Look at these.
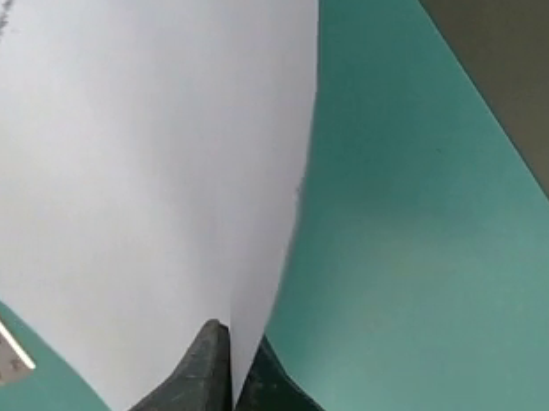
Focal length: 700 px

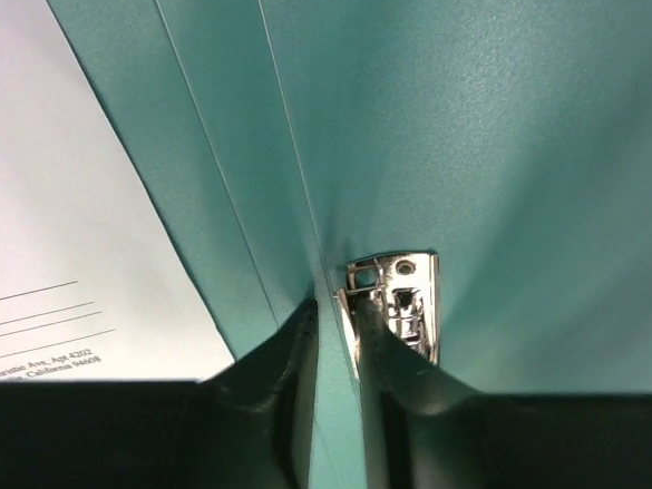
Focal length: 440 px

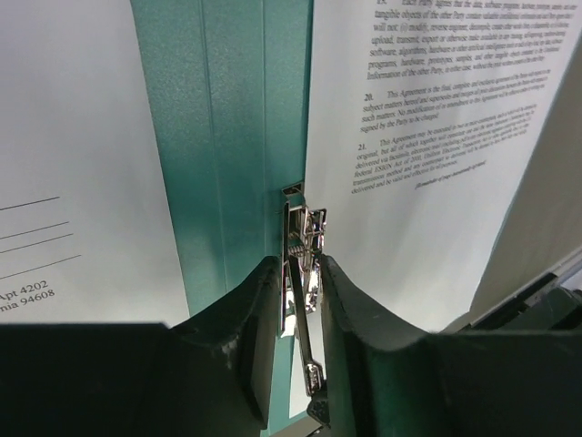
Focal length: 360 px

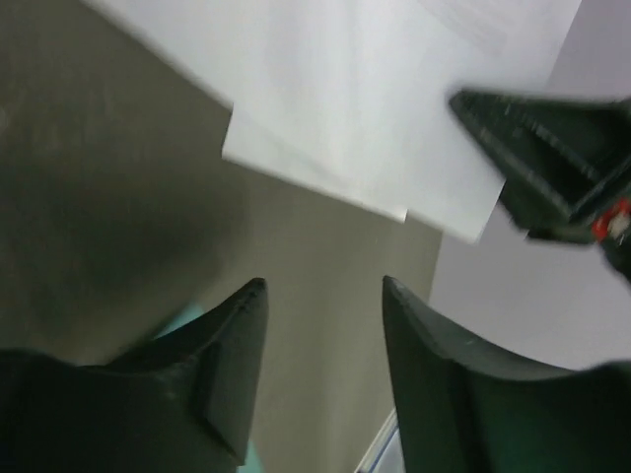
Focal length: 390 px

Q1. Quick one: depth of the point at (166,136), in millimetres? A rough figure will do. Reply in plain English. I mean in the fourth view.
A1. The image puts the point at (166,136) at a depth of 113 millimeters.

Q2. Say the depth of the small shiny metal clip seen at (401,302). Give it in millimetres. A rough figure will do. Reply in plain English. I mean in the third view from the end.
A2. In camera coordinates, the small shiny metal clip seen at (401,302) has a depth of 142 millimeters.

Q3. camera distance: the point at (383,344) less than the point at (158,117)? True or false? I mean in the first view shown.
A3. False

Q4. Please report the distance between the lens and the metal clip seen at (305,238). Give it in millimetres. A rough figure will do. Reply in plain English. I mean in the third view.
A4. Measured from the camera, the metal clip seen at (305,238) is 161 millimeters away.

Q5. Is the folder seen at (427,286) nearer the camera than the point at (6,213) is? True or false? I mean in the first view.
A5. True

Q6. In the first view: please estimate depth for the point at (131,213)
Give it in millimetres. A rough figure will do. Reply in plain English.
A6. The point at (131,213) is at a depth of 205 millimeters.

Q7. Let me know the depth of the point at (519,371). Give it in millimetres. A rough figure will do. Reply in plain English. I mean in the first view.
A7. Judging by eye, the point at (519,371) is 208 millimeters from the camera.

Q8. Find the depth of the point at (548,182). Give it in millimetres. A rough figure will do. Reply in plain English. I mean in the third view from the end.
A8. The camera is separated from the point at (548,182) by 124 millimeters.

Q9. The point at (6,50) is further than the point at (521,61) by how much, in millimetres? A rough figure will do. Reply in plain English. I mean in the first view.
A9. The depth of the point at (6,50) exceeds that of the point at (521,61) by 35 millimeters.

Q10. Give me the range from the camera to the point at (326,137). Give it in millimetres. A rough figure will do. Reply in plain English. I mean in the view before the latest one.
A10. The point at (326,137) sits 150 millimeters from the camera.

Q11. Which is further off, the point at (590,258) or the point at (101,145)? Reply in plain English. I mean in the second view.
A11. As for the point at (590,258) and the point at (101,145), the farther away is the point at (590,258).

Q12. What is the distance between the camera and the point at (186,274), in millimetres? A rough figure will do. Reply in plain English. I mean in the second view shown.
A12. From where the picture was taken, the point at (186,274) is about 128 millimeters away.

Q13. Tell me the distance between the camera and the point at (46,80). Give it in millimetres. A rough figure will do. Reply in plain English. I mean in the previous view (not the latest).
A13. The image puts the point at (46,80) at a depth of 92 millimeters.

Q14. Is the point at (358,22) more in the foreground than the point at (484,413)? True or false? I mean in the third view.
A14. False

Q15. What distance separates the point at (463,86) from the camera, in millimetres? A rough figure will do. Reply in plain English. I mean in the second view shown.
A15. The camera sees the point at (463,86) at a depth of 104 millimeters.

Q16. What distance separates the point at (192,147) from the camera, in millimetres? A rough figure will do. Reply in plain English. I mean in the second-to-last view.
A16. The point at (192,147) has a depth from the camera of 122 millimeters.

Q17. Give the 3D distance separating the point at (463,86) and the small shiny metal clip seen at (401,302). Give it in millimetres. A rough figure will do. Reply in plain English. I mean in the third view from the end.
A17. In the real scene, the point at (463,86) and the small shiny metal clip seen at (401,302) are separated by 70 millimeters, point to point.

